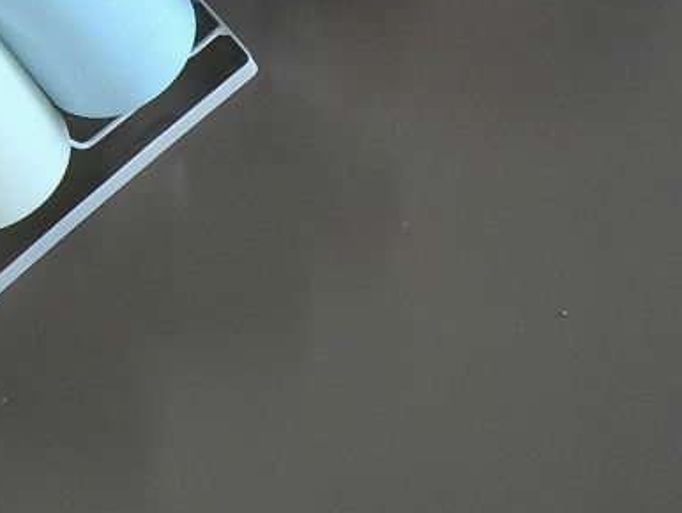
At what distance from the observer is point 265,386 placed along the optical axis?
411mm

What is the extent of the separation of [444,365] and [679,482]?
0.121 meters

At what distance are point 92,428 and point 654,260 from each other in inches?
11.43

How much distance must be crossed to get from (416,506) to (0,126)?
246mm

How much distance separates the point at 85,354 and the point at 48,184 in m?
0.109

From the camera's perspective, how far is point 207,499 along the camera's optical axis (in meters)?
0.406

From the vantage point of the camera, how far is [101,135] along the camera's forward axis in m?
0.441

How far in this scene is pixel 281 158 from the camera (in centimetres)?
43.1

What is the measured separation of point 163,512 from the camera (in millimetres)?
407

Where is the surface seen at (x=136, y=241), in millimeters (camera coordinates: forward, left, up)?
(433, 106, 8)

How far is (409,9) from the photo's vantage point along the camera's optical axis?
1.427 feet

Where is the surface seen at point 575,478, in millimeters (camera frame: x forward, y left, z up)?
(384, -110, -104)

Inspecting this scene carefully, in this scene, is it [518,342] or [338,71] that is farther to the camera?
[338,71]

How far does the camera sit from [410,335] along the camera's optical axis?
40.6cm

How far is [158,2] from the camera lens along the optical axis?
13.14 inches

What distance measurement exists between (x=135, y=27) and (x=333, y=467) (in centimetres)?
22.0

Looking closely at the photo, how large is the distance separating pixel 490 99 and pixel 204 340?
19.1cm

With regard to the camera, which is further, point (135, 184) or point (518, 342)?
point (135, 184)

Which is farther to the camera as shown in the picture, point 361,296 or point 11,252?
point 11,252

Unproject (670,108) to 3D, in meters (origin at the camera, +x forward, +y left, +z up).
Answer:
(0.407, -0.167, 0.075)

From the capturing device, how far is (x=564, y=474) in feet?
1.262
